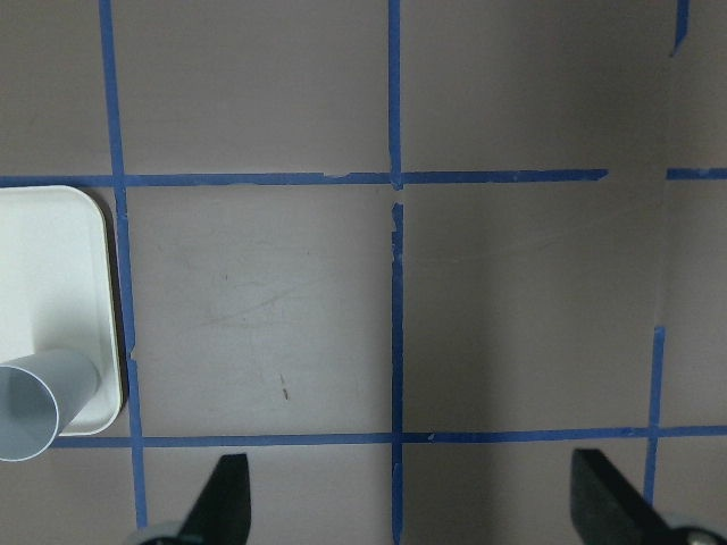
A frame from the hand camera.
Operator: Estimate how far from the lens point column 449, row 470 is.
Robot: 49.8 cm
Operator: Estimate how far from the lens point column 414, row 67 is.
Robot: 44.7 cm
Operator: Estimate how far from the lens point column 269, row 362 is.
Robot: 48.1 cm
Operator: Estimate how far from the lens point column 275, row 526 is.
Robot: 50.3 cm
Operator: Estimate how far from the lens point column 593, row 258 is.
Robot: 47.2 cm
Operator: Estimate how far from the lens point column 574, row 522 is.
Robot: 14.6 cm
